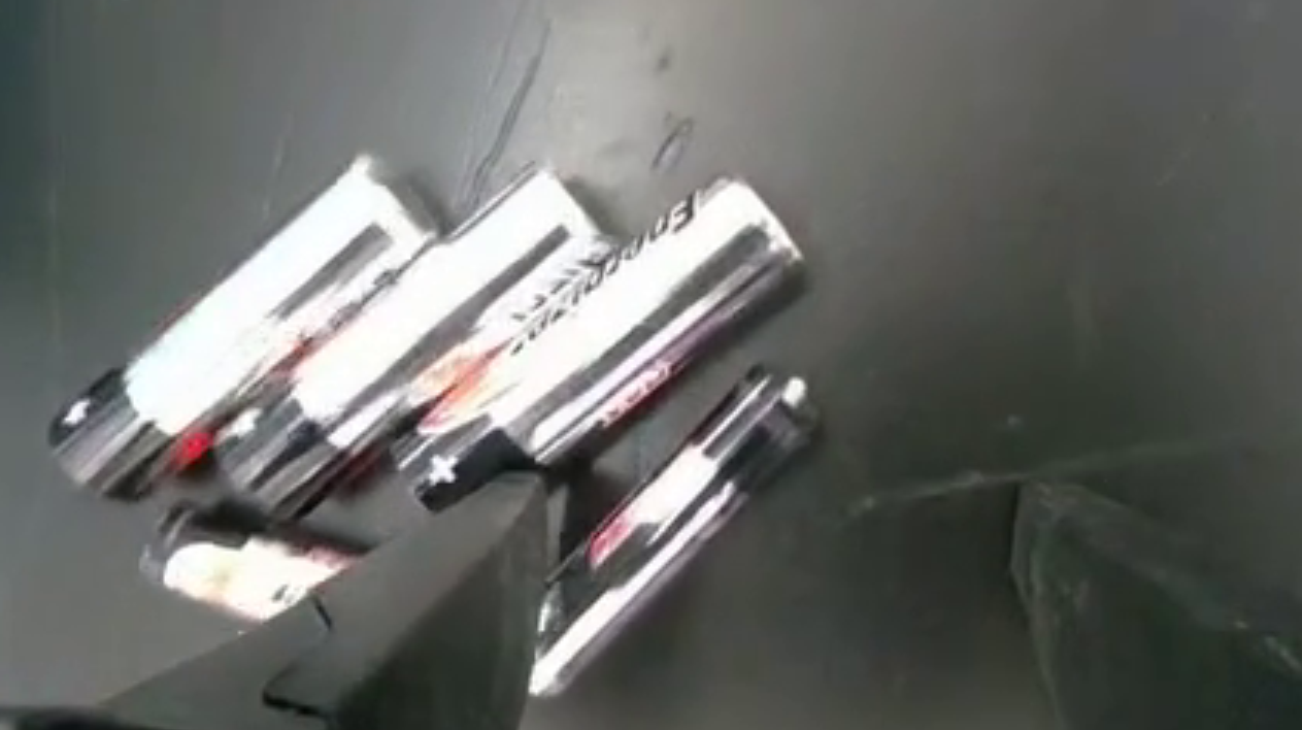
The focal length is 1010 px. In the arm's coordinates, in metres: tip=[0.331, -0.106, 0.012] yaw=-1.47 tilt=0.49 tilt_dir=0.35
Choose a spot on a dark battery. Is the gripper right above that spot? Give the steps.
Dark battery: pixel (762, 422)
Going straight down, the gripper lands at: (789, 526)
Gap right in the picture ≈ -0.002 m
Gap up in the picture ≈ 0.011 m
Picture right, in the arm's axes = (cos(yaw), sin(yaw)) = (cos(-1.47), sin(-1.47)) = (0.101, -0.995)
Picture up, in the arm's axes = (-sin(yaw), cos(yaw)) = (0.995, 0.101)
Move = gap right * picture right + gap up * picture up = -0.002 * (0.101, -0.995) + 0.011 * (0.995, 0.101) = (0.011, 0.003) m
Goal = tip + move = (0.331, -0.106) + (0.011, 0.003) = (0.342, -0.103) m
Distance to move = sqrt(0.011^2 + 0.003^2) = 0.011 m
Lined up (within 0.02 m)? 0.011 < 0.02, so yes
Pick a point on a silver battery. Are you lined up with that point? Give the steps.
Silver battery: pixel (357, 236)
Going straight down, the gripper lands at: (789, 526)
Gap right in the picture ≈ -0.049 m
Gap up in the picture ≈ 0.033 m
Picture right, in the arm's axes = (cos(yaw), sin(yaw)) = (cos(-1.47), sin(-1.47)) = (0.101, -0.995)
Picture up, in the arm's axes = (-sin(yaw), cos(yaw)) = (0.995, 0.101)
Move = gap right * picture right + gap up * picture up = -0.049 * (0.101, -0.995) + 0.033 * (0.995, 0.101) = (0.028, 0.052) m
Goal = tip + move = (0.331, -0.106) + (0.028, 0.052) = (0.359, -0.054) m
Distance to move = sqrt(0.028^2 + 0.052^2) = 0.059 m
Lined up (within 0.02 m)? 0.059 >= 0.02, so no
